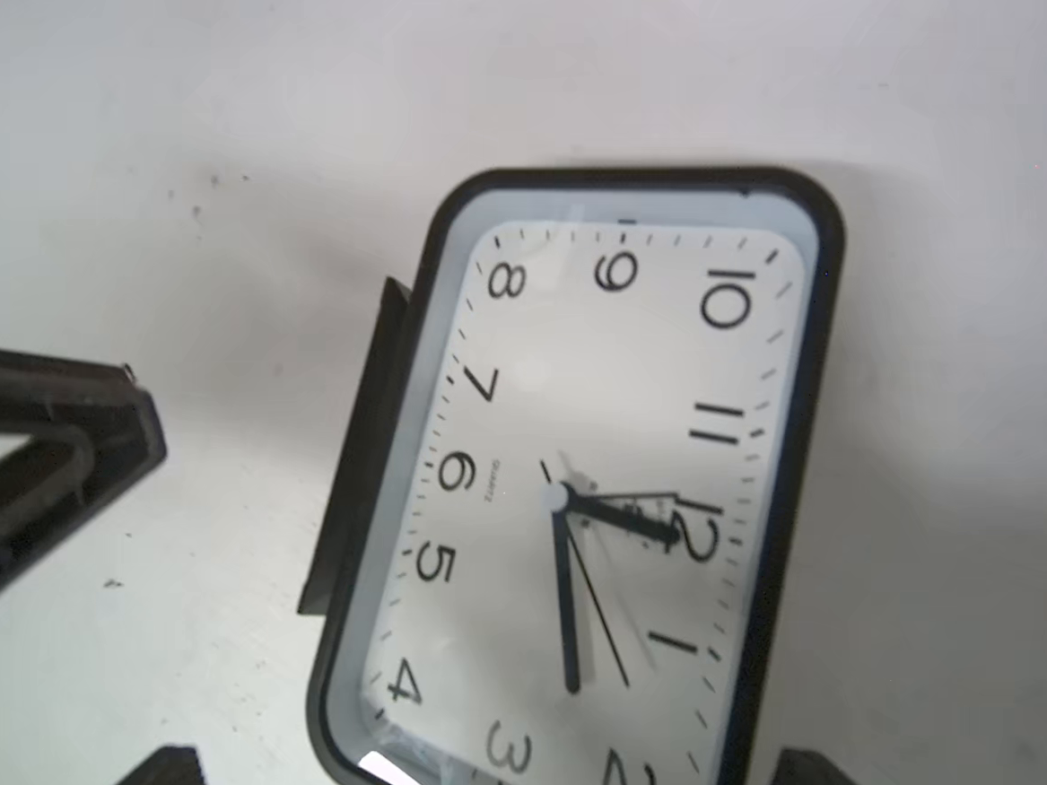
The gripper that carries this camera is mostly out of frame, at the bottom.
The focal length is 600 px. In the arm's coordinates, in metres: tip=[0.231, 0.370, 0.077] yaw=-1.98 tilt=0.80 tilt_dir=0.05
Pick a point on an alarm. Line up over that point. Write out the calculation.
Alarm: at (587, 510)
Where the gripper would land: (558, 731)
Gap right in the picture ≈ 0.008 m
Gap up in the picture ≈ 0.045 m
Picture right, in the arm's axes = (cos(yaw), sin(yaw)) = (cos(-1.98), sin(-1.98)) = (-0.398, -0.917)
Picture up, in the arm's axes = (-sin(yaw), cos(yaw)) = (0.917, -0.398)
Move = gap right · picture right + gap up · picture up = 0.008 · (-0.398, -0.917) + 0.045 · (0.917, -0.398) = (0.038, -0.025) m
New position = tip + move = (0.231, 0.370) + (0.038, -0.025) = (0.269, 0.345) m
Distance to move = √(0.038² + (-0.025)²) = 0.045 m
Lined up already (within 0.02 m)? 0.045 ≥ 0.02, so no
